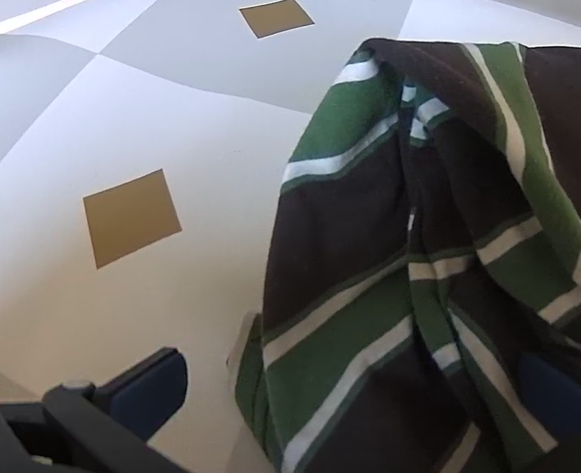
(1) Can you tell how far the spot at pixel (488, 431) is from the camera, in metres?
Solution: 0.148 m
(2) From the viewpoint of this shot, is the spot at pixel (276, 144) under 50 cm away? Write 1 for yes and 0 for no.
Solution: 1
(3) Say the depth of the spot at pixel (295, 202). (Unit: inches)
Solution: 6.8 in
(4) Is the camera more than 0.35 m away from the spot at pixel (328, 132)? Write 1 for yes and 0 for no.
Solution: 0
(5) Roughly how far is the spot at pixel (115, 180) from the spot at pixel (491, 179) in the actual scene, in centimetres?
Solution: 17.8 cm
